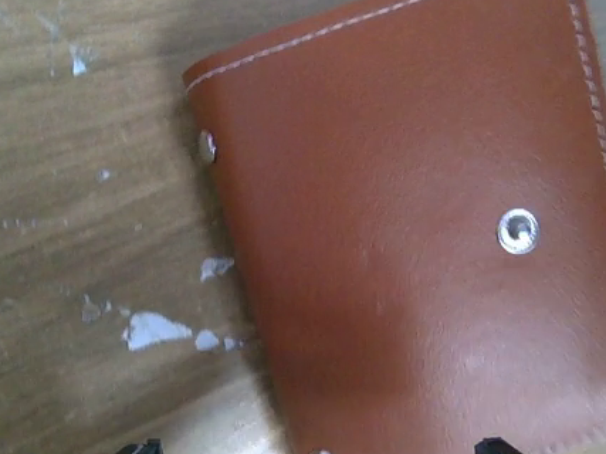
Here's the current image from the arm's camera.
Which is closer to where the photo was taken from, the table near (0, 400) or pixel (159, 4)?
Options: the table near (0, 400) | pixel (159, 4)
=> the table near (0, 400)
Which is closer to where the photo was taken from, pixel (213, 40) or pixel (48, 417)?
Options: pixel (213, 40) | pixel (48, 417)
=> pixel (48, 417)
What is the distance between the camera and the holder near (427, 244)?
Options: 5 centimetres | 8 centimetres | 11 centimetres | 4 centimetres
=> 11 centimetres
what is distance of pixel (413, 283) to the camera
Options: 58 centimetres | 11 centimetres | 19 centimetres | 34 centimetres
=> 11 centimetres
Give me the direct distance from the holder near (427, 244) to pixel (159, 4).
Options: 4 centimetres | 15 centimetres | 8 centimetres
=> 8 centimetres
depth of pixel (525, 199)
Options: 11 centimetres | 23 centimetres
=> 11 centimetres
